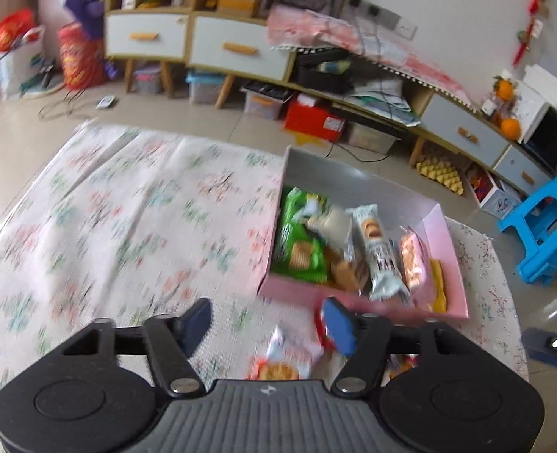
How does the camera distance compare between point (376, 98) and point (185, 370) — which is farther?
point (376, 98)

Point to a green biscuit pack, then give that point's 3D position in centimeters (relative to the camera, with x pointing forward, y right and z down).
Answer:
[298, 245], at (26.1, 1.9, 1.7)

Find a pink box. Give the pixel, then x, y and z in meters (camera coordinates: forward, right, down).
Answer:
[445, 241], at (0.345, 0.234, 0.019)

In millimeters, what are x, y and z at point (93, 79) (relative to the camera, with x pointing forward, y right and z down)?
(974, -848, -697)

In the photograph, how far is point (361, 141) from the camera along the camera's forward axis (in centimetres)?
108.4

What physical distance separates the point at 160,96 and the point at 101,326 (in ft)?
3.971

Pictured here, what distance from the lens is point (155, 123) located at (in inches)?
35.91

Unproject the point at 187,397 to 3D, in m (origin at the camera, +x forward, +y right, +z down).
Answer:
(0.054, -0.021, 0.040)

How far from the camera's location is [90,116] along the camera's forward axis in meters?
0.862

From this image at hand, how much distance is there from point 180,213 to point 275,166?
15.2 centimetres

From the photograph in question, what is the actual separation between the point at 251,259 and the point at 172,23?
0.957 m

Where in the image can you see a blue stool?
(543, 230)

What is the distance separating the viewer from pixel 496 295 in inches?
13.94

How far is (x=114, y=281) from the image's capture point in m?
0.229

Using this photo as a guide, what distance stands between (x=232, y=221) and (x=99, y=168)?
193 millimetres

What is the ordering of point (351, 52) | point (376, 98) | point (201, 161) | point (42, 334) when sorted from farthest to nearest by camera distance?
point (376, 98) > point (351, 52) > point (201, 161) > point (42, 334)

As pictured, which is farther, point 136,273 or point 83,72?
point 83,72

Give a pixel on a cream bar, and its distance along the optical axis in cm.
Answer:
[336,222], 27.8 cm

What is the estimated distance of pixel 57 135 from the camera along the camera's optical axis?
768mm

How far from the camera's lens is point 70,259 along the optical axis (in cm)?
22.6

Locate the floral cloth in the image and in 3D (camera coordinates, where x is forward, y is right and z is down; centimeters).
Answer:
(118, 215), at (27.5, -17.5, -1.4)

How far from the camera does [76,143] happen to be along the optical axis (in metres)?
0.325
